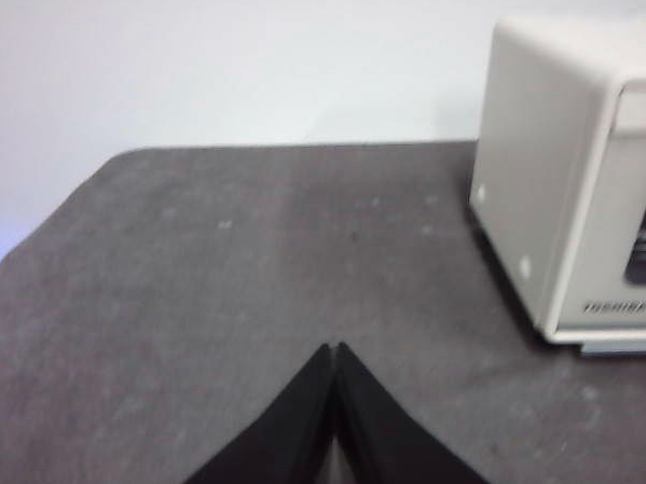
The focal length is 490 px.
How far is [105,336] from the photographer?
393 millimetres

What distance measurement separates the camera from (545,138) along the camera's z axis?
0.310 metres

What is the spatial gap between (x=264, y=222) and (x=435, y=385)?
0.279 meters

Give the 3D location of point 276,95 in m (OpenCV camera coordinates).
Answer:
(-0.067, -0.211, 0.707)

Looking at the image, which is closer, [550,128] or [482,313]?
[550,128]

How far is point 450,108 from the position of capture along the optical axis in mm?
719

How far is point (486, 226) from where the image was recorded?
1.452 ft

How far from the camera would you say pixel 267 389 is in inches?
13.35

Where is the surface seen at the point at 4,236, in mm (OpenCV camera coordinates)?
(-519, -9, 817)

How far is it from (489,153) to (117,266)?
0.363 meters

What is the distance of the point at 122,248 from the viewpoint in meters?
0.507

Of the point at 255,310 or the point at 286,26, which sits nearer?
the point at 255,310

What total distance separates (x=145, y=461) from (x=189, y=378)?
0.065 metres

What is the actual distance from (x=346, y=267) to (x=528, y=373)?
184 millimetres

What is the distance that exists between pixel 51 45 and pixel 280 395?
0.735m

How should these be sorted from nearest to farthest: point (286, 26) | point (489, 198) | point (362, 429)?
point (362, 429) → point (489, 198) → point (286, 26)

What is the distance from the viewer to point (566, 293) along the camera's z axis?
31.0 centimetres

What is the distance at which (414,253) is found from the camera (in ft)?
1.567

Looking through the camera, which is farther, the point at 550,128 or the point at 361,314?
the point at 361,314

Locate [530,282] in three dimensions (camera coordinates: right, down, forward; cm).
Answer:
(14.7, 2.9, 34.5)

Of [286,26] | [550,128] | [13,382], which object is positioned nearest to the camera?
[550,128]

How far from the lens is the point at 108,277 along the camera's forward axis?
0.463m

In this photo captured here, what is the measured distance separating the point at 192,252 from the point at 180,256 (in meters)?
0.012
